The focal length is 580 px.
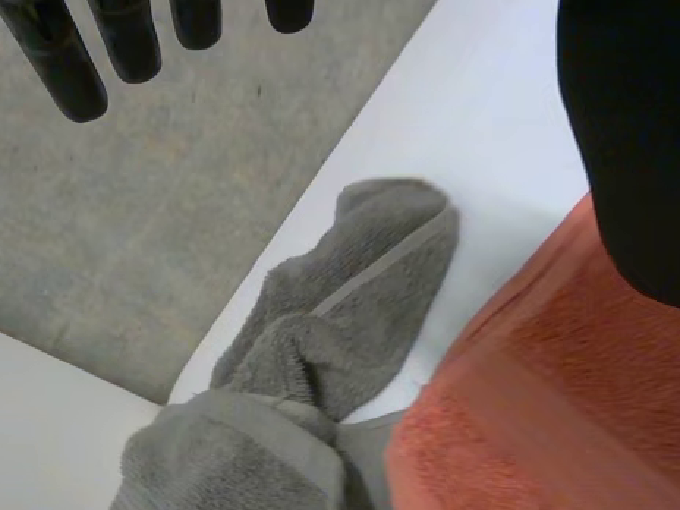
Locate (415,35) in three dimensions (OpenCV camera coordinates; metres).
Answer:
(0.078, -0.227, 0.596)

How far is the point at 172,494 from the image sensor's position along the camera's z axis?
0.282 meters

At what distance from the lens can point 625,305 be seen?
0.204 m

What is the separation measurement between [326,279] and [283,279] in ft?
0.111

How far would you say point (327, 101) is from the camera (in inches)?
23.80

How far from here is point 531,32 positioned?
1.252ft

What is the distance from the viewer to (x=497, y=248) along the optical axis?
290mm

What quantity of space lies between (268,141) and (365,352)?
35.2cm

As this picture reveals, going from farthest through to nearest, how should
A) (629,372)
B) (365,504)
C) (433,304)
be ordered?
(433,304) > (365,504) > (629,372)

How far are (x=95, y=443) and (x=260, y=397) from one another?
0.999 feet

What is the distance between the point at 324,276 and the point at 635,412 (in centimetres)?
20.4

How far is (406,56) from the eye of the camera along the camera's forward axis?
583mm

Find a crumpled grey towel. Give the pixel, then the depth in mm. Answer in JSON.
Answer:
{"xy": [276, 465], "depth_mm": 281}

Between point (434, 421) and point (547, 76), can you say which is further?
point (547, 76)

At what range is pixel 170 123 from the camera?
571mm

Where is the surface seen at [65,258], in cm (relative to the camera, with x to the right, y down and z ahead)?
(-28.9, 0.4, 58.8)

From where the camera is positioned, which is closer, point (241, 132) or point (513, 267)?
point (513, 267)

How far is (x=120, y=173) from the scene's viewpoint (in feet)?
1.885
